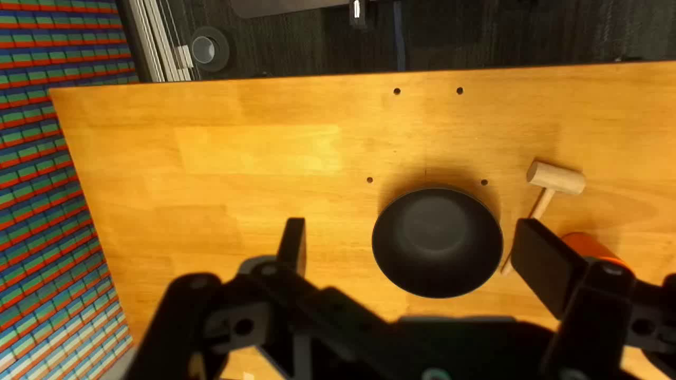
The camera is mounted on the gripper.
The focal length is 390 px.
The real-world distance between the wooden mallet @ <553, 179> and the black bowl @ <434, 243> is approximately 18.4 cm.
